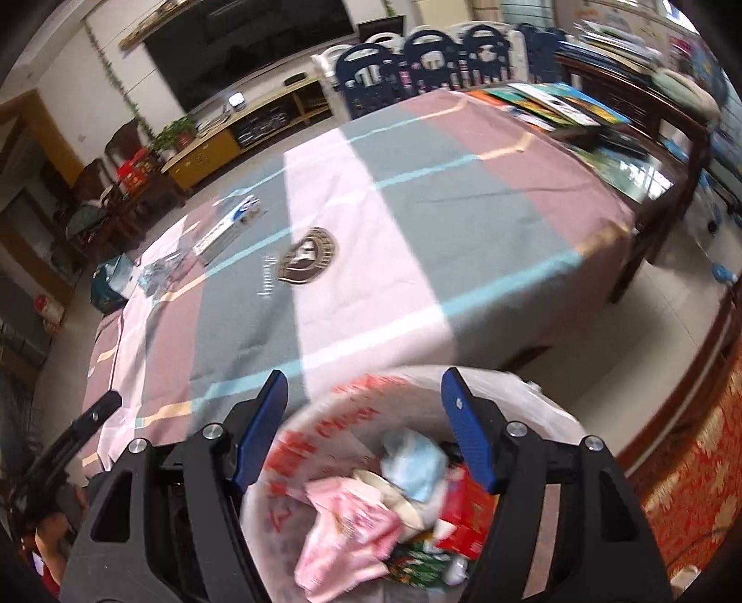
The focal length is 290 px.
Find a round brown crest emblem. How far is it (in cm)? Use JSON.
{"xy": [309, 256], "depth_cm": 31.8}
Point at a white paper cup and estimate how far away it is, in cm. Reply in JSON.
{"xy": [389, 492], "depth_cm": 22.0}
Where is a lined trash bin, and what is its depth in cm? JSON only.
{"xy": [547, 408], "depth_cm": 15.6}
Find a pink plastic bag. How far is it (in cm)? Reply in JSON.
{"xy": [343, 533], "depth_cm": 18.2}
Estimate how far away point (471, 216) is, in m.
0.29
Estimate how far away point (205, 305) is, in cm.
34.3
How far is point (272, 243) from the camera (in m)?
0.37
